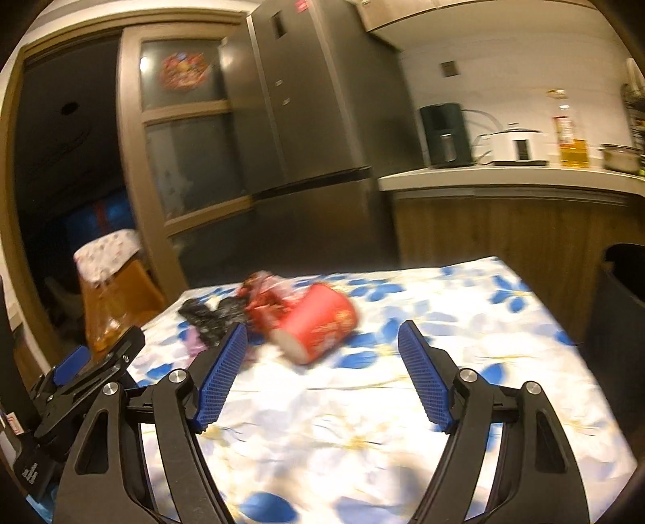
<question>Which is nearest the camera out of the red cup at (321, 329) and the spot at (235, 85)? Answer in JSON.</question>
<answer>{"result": "red cup at (321, 329)"}</answer>
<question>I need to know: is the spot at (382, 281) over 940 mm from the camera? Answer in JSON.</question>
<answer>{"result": false}</answer>
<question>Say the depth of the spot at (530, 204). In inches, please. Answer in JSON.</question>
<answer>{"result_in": 21.3}</answer>
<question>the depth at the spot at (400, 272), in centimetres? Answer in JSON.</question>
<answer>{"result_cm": 46.4}</answer>
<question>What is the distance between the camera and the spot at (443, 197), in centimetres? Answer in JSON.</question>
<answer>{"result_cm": 74.3}</answer>
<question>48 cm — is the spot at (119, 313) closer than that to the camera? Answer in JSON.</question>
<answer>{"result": false}</answer>
